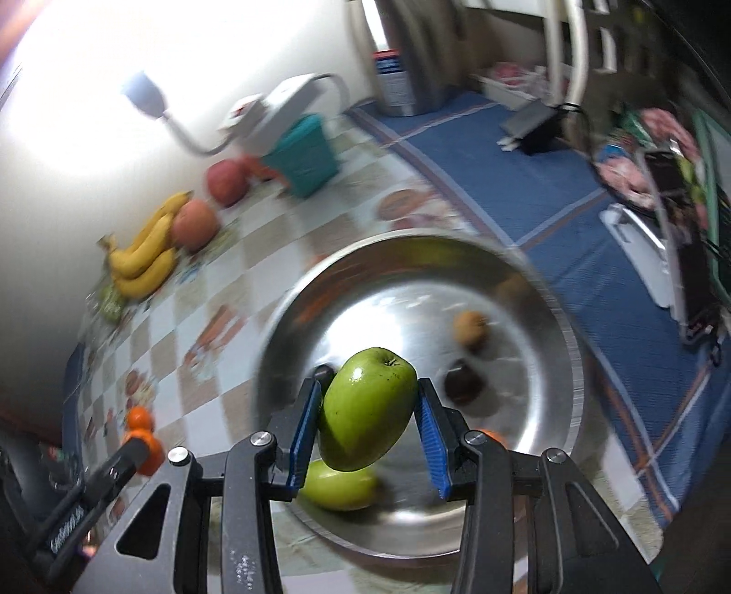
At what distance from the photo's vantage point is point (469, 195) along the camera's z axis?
24.7 centimetres

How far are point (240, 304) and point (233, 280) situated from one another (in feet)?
0.131

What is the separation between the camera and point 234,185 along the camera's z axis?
0.357m

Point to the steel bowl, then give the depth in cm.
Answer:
(555, 397), 14.3 cm

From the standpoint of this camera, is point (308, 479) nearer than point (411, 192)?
Yes

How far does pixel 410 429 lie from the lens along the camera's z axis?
18.2 cm

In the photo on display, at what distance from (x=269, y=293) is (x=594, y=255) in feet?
1.030

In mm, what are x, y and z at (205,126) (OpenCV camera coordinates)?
(-259, -308, 327)

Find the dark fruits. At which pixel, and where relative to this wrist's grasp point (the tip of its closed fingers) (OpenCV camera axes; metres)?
(463, 387), offset (0.061, 0.009, 0.032)

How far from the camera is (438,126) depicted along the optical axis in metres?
0.313

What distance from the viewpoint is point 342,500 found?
14.4 cm

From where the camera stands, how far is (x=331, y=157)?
0.304 metres

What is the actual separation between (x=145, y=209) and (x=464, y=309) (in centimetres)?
55.6

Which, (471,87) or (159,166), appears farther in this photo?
(471,87)

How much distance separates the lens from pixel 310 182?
0.307 m

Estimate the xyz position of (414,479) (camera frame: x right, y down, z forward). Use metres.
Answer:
(0.034, 0.112, 0.165)

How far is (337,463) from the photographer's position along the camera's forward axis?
0.343 feet

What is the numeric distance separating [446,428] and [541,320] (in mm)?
127

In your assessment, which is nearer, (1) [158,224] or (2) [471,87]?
(1) [158,224]
